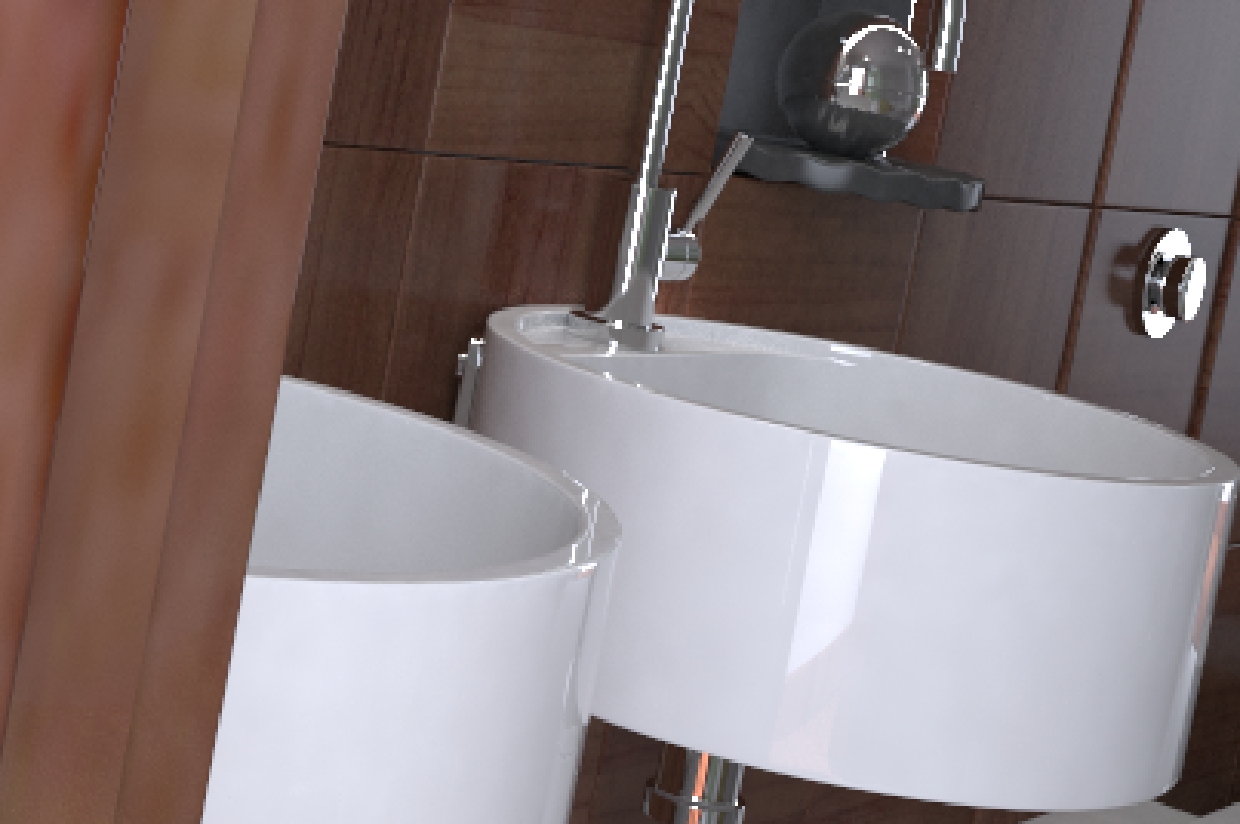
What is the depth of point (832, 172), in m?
1.871
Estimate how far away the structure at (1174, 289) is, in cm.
237.6
